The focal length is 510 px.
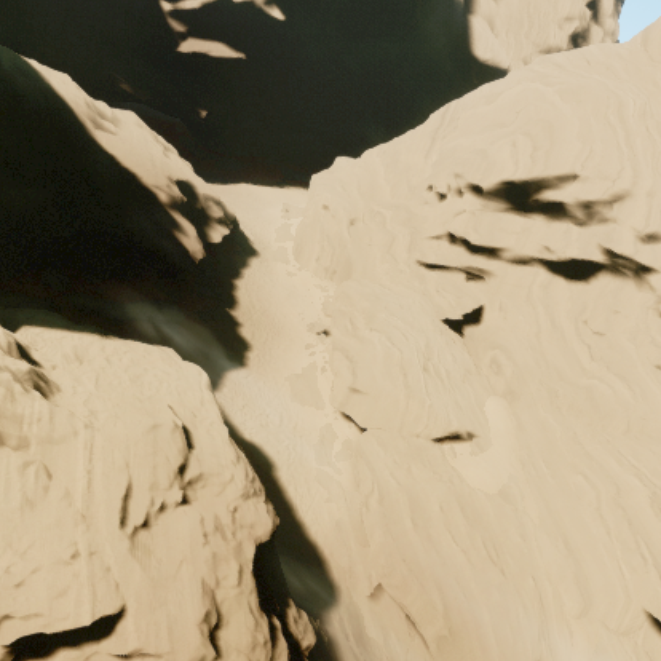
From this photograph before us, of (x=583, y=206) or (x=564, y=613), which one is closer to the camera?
(x=564, y=613)

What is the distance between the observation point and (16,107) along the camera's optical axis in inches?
1181

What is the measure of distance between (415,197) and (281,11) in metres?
31.9

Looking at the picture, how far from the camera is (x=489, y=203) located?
114 feet

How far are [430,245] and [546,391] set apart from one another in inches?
563

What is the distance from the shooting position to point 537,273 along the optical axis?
34.7 metres

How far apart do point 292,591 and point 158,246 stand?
68.6ft

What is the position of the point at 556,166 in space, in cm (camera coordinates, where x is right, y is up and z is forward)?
(1445, 1040, 3145)

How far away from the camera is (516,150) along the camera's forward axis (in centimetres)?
3263

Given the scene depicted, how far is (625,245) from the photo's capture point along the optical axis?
30.8 metres

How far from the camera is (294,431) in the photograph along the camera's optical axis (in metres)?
30.4

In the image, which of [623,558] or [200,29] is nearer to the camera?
[623,558]

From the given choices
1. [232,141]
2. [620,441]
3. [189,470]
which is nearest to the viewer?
[189,470]

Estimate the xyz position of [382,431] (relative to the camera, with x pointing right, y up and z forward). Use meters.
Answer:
(3.16, -5.99, 29.86)

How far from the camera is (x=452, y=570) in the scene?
951 inches

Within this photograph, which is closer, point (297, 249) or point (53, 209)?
point (53, 209)

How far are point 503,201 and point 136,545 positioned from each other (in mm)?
29798

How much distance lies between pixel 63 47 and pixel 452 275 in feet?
138

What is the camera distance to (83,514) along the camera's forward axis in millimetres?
15784

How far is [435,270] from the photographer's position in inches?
1530

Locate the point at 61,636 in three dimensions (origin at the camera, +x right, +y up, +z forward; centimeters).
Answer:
(-693, -797, 1389)

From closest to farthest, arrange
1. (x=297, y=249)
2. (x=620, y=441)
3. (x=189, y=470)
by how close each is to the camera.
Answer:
1. (x=189, y=470)
2. (x=620, y=441)
3. (x=297, y=249)

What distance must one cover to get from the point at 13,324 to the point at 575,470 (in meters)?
28.8
